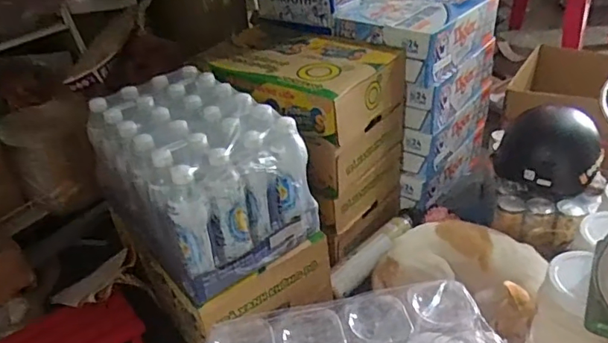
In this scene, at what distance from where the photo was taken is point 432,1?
1255mm

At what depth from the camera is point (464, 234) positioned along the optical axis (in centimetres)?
108.5

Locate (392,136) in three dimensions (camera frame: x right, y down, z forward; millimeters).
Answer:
(203, -81, 1206)

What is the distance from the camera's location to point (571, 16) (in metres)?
2.00

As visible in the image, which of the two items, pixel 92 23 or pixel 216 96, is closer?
pixel 216 96

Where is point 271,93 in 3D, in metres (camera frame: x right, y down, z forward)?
(-0.064, -0.154, 1.037)

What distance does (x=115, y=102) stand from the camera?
1.00 metres

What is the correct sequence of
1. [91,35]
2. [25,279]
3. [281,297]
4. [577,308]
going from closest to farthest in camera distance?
1. [577,308]
2. [281,297]
3. [25,279]
4. [91,35]

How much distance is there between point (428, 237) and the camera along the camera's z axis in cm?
110.1

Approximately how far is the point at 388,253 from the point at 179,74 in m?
0.58

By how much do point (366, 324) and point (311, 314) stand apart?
0.08 meters

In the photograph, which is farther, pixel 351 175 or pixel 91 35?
pixel 91 35

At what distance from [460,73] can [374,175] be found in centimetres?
32.5

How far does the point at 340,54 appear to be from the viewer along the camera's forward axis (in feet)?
3.62

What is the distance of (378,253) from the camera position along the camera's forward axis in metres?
1.13

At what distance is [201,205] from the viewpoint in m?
0.78

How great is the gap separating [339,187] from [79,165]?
66.2 centimetres

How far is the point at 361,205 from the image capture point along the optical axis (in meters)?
1.17

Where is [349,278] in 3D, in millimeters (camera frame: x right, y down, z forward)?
(97, 226, 1109)

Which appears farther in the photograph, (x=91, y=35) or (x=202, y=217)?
(x=91, y=35)

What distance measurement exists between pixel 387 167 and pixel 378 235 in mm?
164

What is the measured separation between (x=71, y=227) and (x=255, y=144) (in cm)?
81.7

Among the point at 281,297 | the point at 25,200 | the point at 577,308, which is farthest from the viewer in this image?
the point at 25,200
